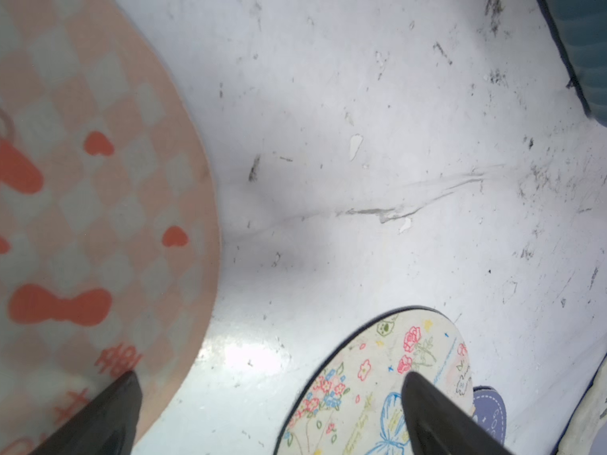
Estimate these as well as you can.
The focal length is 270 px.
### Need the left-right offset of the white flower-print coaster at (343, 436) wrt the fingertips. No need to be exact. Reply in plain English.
The off-center distance of the white flower-print coaster at (343, 436) from the gripper centerline is 4 centimetres right.

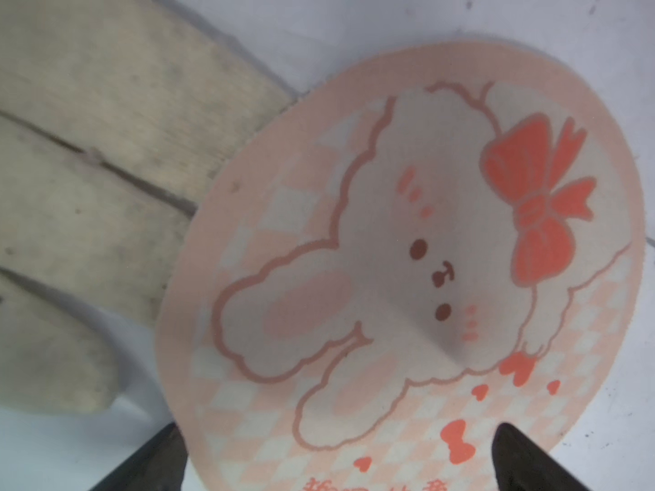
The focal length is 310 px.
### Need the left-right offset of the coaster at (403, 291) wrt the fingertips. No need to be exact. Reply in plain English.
The off-center distance of the coaster at (403, 291) from the gripper centerline is 2 centimetres right.

